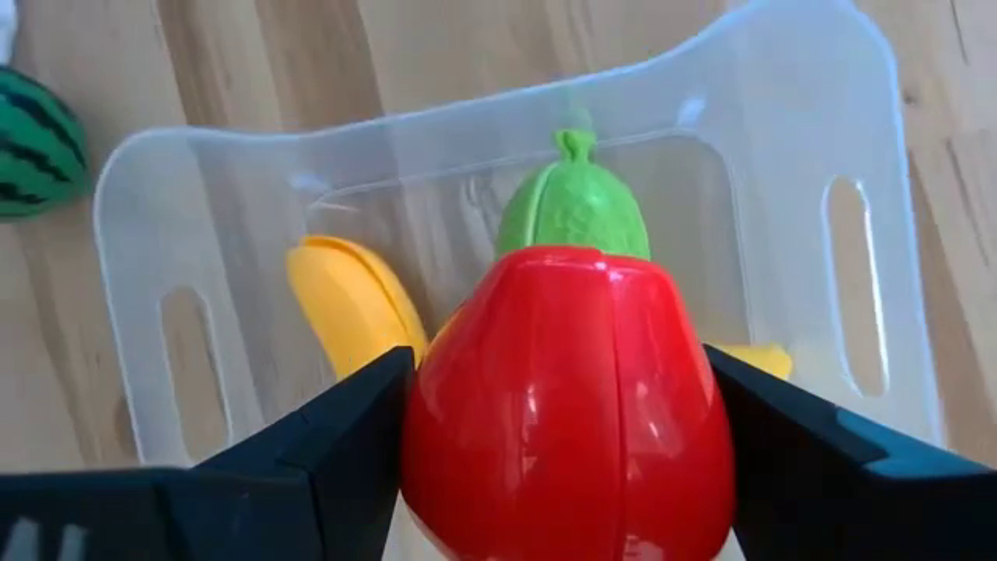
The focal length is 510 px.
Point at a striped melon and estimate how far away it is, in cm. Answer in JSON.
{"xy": [42, 142], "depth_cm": 19.3}
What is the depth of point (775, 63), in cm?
18.9
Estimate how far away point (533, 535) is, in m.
0.07
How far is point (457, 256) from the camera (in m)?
0.21
